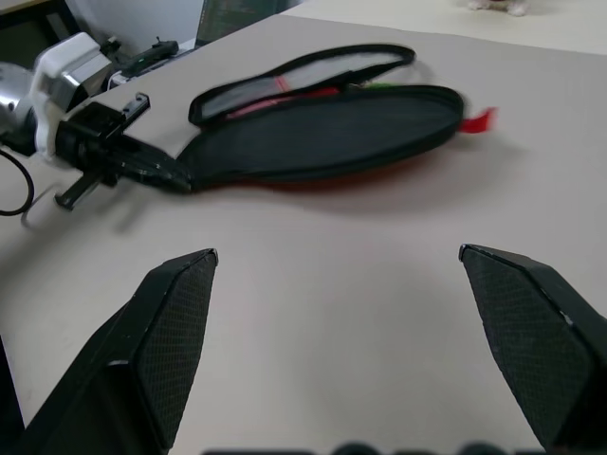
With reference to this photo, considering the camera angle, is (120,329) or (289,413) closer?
(120,329)

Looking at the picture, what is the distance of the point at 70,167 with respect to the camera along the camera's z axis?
32.4 centimetres

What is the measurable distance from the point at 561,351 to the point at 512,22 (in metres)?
0.58

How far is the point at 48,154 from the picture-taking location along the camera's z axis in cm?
30.7

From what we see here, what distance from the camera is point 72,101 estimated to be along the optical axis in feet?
0.91

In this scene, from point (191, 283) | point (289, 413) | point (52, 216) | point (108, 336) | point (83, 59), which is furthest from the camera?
point (52, 216)

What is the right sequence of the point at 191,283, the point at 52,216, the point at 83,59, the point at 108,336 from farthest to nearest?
the point at 52,216
the point at 83,59
the point at 191,283
the point at 108,336

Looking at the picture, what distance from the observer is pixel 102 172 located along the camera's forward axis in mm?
322

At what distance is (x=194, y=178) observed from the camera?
0.33 metres

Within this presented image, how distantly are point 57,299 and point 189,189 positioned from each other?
13.3 cm

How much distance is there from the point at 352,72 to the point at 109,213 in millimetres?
302

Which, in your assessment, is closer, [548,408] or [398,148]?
[548,408]

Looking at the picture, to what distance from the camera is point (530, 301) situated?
0.241ft

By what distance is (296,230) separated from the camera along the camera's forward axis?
27.2cm

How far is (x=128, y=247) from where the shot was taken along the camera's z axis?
0.31m

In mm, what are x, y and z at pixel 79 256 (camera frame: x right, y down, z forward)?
(-183, 24, 311)

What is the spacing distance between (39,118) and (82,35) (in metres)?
0.07

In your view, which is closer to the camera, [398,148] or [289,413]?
[289,413]

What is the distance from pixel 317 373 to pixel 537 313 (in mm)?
138

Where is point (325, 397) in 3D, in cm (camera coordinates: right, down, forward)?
(1.3, 8.3, 18.1)

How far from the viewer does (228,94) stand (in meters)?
0.45

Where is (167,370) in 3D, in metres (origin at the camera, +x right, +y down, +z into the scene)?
(-0.025, 0.027, 0.070)

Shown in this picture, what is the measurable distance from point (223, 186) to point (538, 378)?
0.968 ft
